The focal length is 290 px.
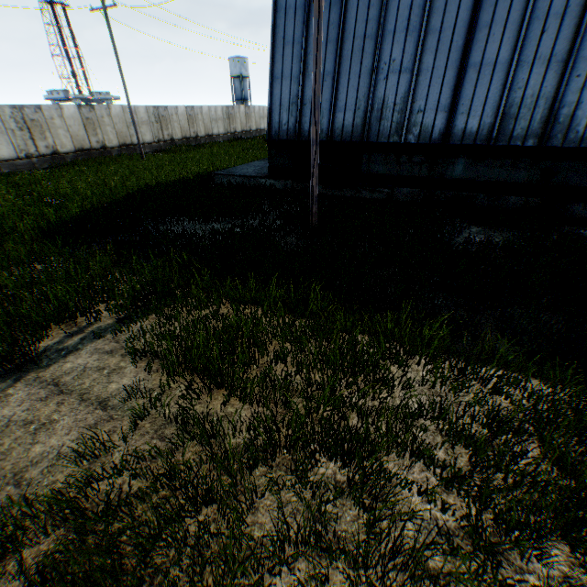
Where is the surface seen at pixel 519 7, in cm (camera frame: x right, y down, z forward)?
(682, -862, 886)

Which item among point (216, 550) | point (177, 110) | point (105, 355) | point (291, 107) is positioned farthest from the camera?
point (177, 110)

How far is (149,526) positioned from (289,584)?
4.23ft

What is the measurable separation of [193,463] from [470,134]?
1248cm

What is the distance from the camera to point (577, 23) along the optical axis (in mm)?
8484

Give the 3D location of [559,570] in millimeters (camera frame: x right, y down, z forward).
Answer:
(2241, 2333, 2477)

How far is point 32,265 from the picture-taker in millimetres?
7562

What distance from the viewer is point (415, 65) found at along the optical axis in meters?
10.2

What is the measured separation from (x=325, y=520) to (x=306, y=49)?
14594 millimetres

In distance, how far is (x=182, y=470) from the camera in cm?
308

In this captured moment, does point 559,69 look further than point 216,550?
Yes

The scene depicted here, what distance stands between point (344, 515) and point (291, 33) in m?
15.2

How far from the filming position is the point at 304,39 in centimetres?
1134

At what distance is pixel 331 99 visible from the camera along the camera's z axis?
1163 centimetres

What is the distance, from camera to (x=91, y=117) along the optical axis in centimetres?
2189

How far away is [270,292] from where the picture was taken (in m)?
5.68

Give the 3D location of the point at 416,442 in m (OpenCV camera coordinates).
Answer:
(1.44, 1.74, 3.44)

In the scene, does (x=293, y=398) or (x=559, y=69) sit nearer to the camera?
(x=293, y=398)

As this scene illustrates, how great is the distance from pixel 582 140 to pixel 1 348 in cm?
1557

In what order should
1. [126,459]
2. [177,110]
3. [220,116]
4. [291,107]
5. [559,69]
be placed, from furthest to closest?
[220,116] > [177,110] > [291,107] > [559,69] > [126,459]

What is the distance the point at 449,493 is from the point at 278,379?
220 centimetres

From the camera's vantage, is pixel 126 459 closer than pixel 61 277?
Yes

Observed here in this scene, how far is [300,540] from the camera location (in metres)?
2.58
